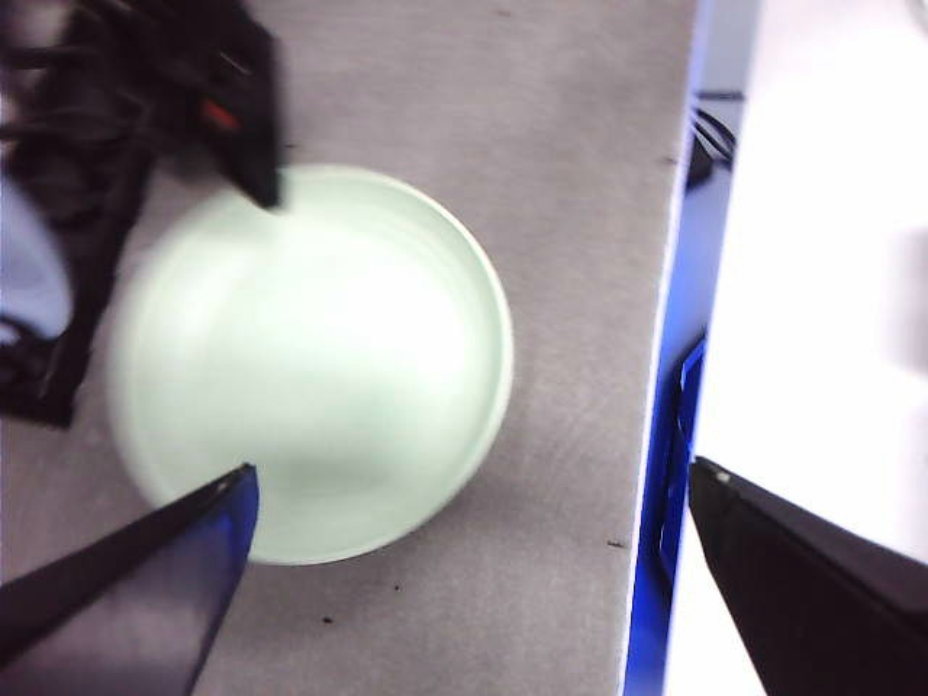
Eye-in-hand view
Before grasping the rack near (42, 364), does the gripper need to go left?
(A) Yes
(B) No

A

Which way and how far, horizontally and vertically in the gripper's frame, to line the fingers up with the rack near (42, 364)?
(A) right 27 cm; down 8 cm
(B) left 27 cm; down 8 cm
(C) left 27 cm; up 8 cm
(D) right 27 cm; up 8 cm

B

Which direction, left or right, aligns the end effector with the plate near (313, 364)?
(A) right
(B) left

B

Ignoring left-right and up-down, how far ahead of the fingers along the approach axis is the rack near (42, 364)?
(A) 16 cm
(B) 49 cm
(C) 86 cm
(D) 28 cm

D

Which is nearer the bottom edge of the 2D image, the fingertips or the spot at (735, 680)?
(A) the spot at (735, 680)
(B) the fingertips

A

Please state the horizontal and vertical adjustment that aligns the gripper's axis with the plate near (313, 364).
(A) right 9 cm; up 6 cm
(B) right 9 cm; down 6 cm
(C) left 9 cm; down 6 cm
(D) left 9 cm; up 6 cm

C

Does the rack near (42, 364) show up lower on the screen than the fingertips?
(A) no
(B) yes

A

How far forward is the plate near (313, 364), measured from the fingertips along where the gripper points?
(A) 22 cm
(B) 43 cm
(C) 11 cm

A

